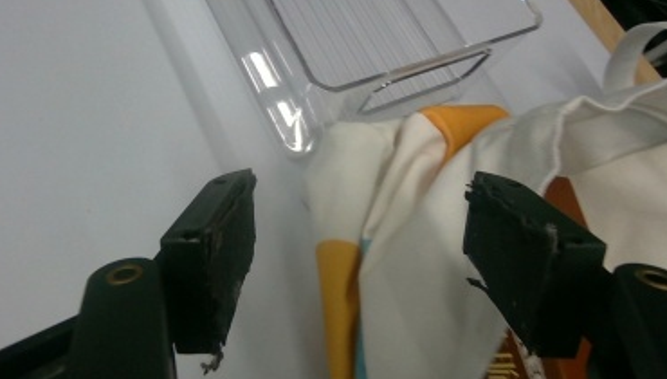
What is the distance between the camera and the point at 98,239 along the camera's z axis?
0.193 metres

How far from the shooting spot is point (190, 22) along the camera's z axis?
0.250 m

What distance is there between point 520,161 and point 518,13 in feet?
0.879

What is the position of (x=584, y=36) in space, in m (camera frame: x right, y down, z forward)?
(0.238, -0.144, 0.372)

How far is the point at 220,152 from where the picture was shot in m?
0.227

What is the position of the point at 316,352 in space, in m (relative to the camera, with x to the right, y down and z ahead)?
(-0.009, 0.085, 0.206)

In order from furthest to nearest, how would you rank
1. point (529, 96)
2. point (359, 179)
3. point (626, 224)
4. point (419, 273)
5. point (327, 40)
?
point (529, 96)
point (327, 40)
point (626, 224)
point (359, 179)
point (419, 273)

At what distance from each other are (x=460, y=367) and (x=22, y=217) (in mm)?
208

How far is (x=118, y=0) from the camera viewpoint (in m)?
0.240

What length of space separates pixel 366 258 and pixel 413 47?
18.9cm

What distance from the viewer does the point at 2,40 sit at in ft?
0.693

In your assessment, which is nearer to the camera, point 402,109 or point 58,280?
point 58,280

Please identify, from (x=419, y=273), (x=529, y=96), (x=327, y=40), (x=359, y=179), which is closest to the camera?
(x=419, y=273)

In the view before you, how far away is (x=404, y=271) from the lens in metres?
0.167

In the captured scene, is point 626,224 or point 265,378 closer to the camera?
point 265,378

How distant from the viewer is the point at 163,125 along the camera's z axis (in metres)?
0.222

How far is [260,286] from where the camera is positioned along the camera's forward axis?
0.209m

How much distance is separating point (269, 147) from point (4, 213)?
13.7 cm

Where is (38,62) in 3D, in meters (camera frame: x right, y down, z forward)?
(-0.166, -0.072, 0.213)

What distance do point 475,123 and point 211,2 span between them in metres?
0.188

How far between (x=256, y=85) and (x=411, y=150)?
110 millimetres

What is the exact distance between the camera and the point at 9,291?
0.175 metres

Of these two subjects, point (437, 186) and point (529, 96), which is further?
point (529, 96)
